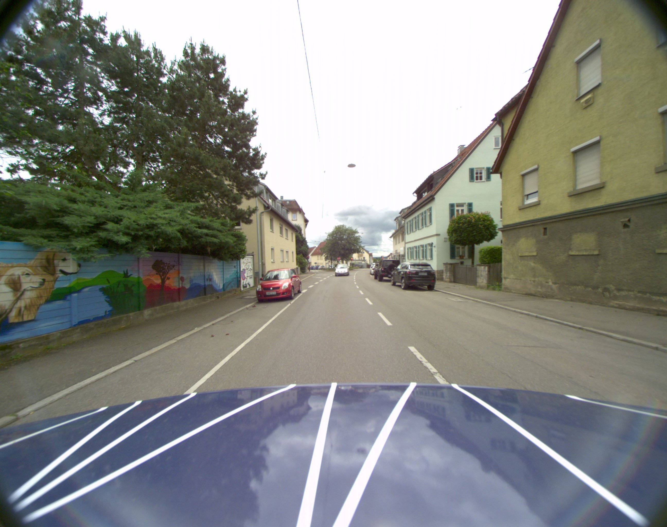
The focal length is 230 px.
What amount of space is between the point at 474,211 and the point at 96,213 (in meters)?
21.5

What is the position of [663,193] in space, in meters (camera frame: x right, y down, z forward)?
(8.13, -1.79, 5.80)

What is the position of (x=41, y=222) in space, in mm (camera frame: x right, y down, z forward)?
(-5975, -881, 4776)

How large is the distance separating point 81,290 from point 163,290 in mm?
2627

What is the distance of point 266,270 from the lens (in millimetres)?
19706

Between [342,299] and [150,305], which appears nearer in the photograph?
[150,305]

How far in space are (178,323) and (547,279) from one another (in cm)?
1324

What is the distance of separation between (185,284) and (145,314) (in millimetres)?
2134

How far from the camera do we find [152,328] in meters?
6.74

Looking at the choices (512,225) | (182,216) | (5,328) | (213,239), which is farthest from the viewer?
(512,225)

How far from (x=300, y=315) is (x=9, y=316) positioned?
599 cm

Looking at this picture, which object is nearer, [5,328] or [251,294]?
[5,328]

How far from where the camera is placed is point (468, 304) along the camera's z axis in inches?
373

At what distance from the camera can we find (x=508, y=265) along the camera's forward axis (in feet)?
36.1

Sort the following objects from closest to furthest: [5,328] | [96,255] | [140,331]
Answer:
[5,328] → [96,255] → [140,331]

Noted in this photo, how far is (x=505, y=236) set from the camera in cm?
1116

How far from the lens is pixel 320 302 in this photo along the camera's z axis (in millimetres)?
10425

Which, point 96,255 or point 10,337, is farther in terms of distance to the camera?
point 96,255

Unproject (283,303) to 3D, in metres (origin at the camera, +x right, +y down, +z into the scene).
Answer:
(-2.35, 1.72, 10.81)

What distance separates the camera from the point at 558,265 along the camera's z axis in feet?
28.0

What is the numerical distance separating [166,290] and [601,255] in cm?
1411

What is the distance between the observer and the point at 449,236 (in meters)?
17.4

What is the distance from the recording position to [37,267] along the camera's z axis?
4.58 meters
